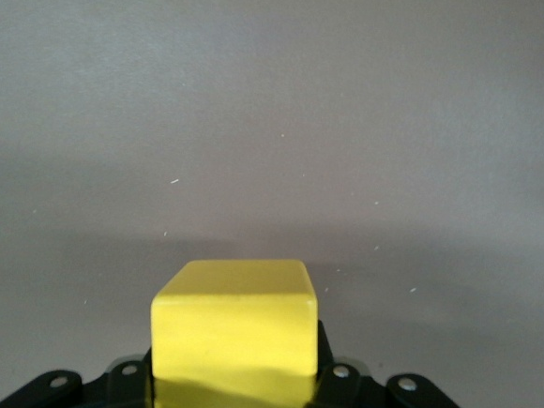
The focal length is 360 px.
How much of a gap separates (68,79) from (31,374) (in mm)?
185

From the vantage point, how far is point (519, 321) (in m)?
0.22

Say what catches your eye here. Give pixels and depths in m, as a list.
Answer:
- small bright yellow cube [234,342]: 0.110 m

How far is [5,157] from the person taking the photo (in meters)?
0.21

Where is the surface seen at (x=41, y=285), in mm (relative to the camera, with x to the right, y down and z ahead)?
(-141, 50, 220)

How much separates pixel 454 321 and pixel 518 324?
0.04 meters

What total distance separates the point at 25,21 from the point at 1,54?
0.92 inches

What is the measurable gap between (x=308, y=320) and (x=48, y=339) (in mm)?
196

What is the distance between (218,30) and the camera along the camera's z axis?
0.651ft

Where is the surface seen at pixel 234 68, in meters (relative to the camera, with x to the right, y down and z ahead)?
(-0.020, -0.075, 0.201)

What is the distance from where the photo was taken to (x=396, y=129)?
0.675ft

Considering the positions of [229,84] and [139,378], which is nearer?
[139,378]

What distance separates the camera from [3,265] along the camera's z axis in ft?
0.71

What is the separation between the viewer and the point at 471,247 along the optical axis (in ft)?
0.71

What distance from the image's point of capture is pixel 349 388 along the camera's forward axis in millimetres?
106

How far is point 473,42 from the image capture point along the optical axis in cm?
19.9

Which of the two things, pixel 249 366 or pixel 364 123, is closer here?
pixel 249 366
